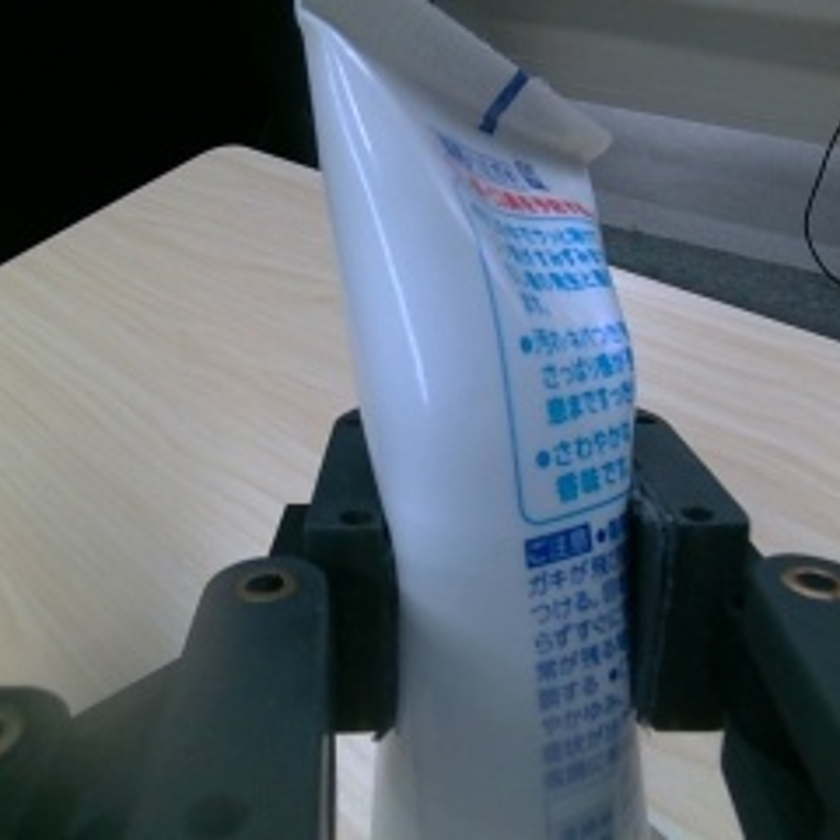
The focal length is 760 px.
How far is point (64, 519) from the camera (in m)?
0.353
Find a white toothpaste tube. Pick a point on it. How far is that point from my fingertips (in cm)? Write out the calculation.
Where the fingertips would meet: pixel (485, 463), depth ≈ 11.2 cm
White toothpaste tube: pixel (491, 344), depth ≈ 7.8 cm
Ahead = object depth - fingertip depth = 7.8 - 11.2 = -3.4 cm
Right of the fingertips ≈ -0.2 cm
Down from the fingertips ≈ -1.4 cm
Distance = sqrt(ahead^2 + right^2 + down^2) = sqrt((-3.4)^2 + (-0.2)^2 + (-1.4)^2) = 3.7 cm
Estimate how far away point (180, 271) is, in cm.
49.2
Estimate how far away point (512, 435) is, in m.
0.078
